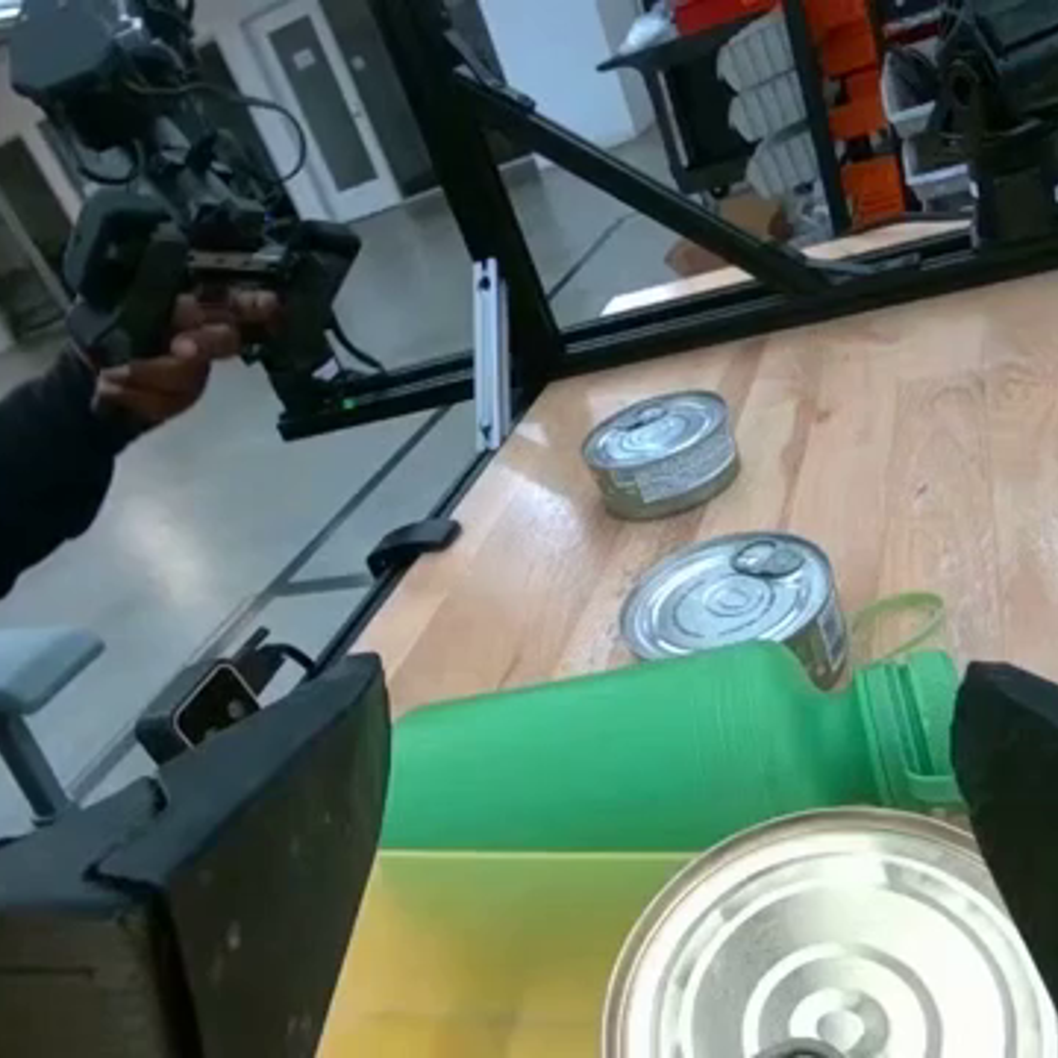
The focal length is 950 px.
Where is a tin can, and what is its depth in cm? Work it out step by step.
Location: (659, 451)
Endpoints: (594, 473), (733, 438)
Apparent size = sqrt((733 - 594)**2 + (473 - 438)**2) = 143 px
Physical size ~ 7.8 cm
Distance from the camera = focal length * physical size / apparent size = 950 * 7.8 / 143 = 51.8 cm
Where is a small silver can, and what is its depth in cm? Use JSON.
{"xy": [742, 589], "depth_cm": 37.4}
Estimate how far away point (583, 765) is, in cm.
27.0
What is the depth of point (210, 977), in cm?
6.5
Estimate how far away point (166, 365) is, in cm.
50.5
